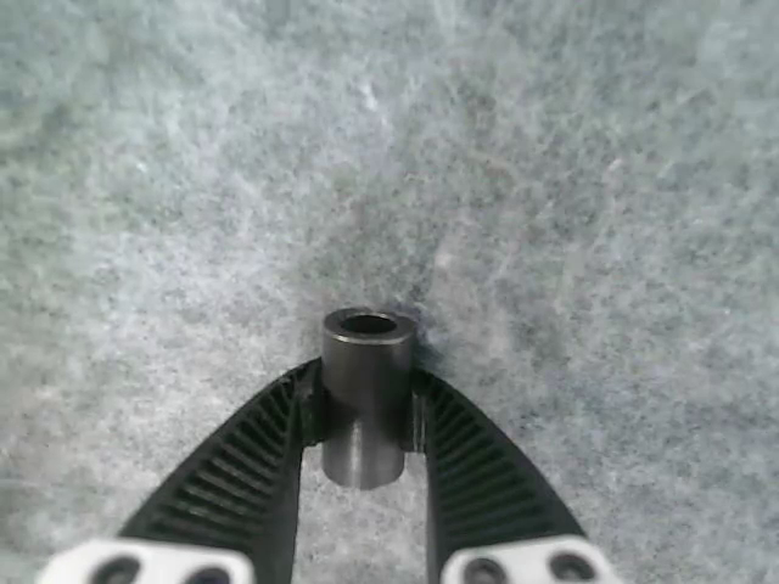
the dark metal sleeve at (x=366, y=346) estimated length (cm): 3.7
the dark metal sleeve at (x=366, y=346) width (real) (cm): 1.7
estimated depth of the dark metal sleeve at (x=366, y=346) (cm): 10.5
